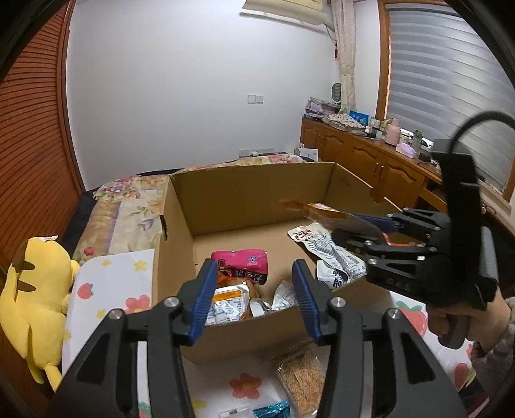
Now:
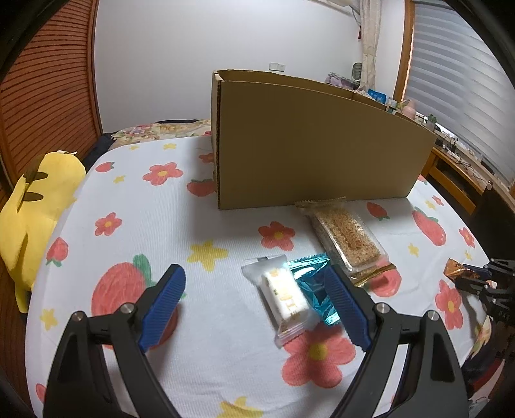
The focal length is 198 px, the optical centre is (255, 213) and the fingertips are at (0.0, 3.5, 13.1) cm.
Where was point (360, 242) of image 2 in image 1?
[317, 393]
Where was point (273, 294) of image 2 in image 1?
out of view
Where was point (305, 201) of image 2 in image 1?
[270, 355]
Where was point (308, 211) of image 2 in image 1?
[274, 361]
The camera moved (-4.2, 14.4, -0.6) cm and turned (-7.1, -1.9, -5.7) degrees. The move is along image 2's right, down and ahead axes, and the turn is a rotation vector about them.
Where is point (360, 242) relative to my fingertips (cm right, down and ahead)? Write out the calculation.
Match in image 1: (317, 393)
Lens distortion: too large to triangulate
Estimated depth: about 15.6 cm
Right of the camera: about 9.2 cm
Down from the camera: about 2.6 cm
From the fingertips = (right, down, depth) - fingertips = (9.2, 2.6, 15.6) - (0.0, 3.5, 13.1) = (9.2, -0.9, 2.5) cm
Between the fingers? no
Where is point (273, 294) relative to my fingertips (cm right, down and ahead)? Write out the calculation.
Match in image 1: out of view, so can't triangulate
Estimated depth: about 12.2 cm
Right of the camera: about 1.2 cm
Down from the camera: about 5.3 cm
From the fingertips = (right, down, depth) - fingertips = (1.2, 5.3, 12.2) - (0.0, 3.5, 13.1) = (1.2, 1.8, -0.9) cm
Between the fingers? maybe
